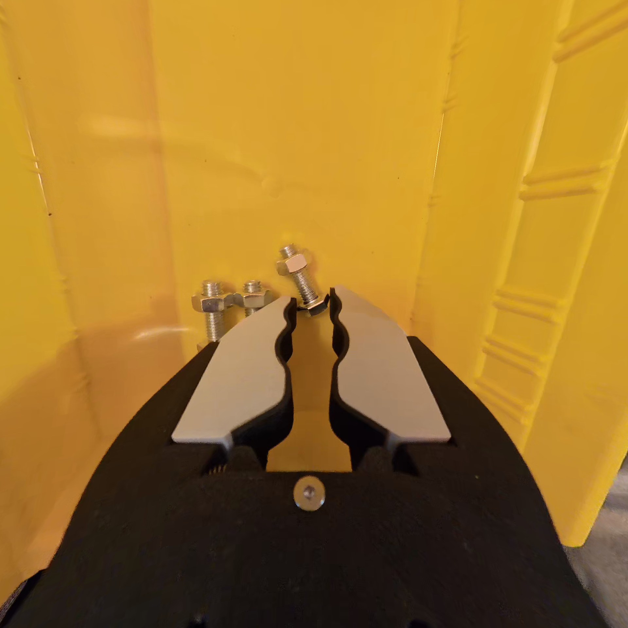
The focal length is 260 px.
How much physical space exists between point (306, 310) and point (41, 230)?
0.12 metres

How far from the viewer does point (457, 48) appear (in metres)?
0.13

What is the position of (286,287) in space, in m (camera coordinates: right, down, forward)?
(-0.015, -0.015, 0.144)

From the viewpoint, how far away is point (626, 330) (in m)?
0.08

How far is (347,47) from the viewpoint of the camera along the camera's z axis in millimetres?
120

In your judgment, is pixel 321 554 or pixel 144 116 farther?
pixel 144 116

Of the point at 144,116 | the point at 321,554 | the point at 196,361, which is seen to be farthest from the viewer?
the point at 144,116

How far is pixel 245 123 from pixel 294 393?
0.14 metres

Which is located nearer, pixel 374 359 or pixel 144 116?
pixel 374 359

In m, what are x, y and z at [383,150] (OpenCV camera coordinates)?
(0.036, -0.086, 0.139)

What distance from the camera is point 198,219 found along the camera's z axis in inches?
4.87

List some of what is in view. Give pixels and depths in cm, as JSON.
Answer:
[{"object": "yellow bin", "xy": [305, 136], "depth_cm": 12.6}, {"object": "bolt", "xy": [301, 280], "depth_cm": 13.4}]

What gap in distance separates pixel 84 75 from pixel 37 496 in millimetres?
162

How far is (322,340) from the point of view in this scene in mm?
159

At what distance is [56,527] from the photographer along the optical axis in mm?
105

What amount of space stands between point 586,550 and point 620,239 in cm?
44.1

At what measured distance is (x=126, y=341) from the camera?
13.0 centimetres

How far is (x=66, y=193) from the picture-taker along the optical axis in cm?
10.8
